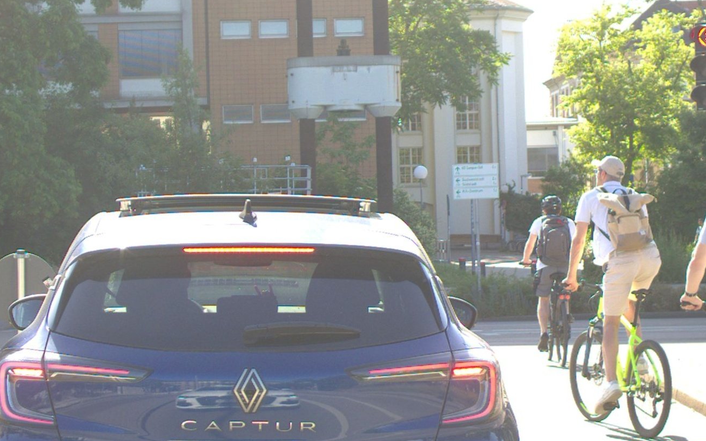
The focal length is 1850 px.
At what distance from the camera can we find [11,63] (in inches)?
2087

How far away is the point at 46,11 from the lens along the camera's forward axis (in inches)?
2156

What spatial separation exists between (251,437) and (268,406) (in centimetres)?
11

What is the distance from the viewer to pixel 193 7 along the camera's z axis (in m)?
79.6

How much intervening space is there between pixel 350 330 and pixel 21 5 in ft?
166

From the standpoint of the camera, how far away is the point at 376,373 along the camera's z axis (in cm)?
539

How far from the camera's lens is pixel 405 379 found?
544 cm

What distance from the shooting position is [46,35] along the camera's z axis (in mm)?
54350

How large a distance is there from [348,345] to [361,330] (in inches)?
6.8

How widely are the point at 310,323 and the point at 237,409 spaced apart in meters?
0.35

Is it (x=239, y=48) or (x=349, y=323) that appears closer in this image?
(x=349, y=323)

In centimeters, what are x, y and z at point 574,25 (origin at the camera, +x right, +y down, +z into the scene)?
(936, -820, 7867)

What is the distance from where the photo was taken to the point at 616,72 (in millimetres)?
78905

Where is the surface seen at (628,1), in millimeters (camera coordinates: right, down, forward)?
(10660, -8417, 72011)

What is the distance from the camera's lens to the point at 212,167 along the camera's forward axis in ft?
134

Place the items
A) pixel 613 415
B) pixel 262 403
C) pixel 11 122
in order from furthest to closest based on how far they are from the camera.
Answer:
pixel 11 122, pixel 613 415, pixel 262 403

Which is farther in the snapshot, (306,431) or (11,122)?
(11,122)

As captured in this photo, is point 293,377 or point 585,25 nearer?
point 293,377

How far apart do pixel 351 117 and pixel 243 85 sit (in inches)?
517

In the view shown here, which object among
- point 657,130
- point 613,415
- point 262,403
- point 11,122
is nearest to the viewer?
point 262,403

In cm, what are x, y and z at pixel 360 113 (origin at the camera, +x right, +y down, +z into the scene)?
(26, -389, 6766)

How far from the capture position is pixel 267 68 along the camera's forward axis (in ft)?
261

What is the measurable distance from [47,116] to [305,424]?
48598mm
